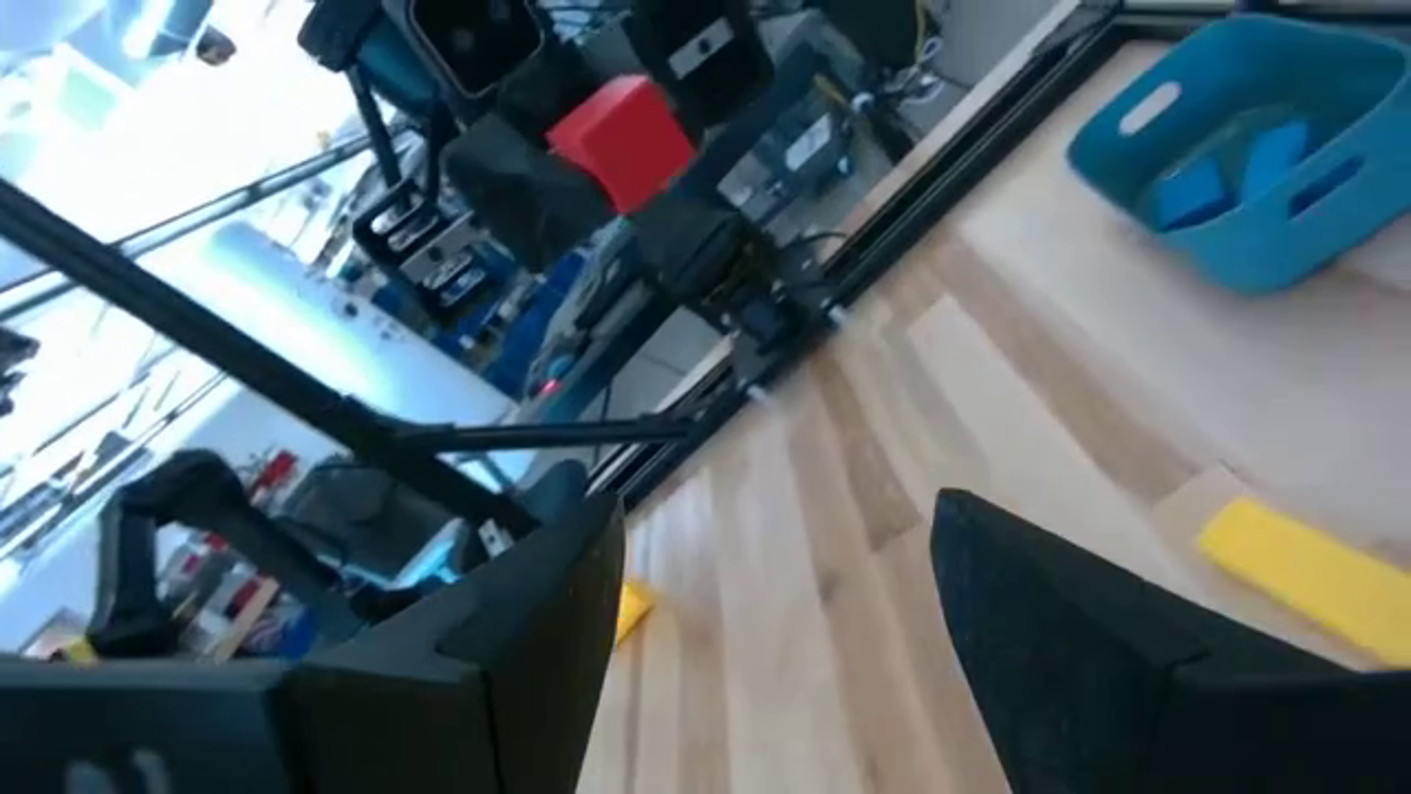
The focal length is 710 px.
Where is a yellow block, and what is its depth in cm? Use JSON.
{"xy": [1330, 581], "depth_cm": 23.5}
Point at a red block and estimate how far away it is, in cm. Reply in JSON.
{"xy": [620, 135], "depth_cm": 23.1}
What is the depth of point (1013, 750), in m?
0.08
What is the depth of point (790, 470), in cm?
57.3
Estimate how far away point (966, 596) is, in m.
0.09
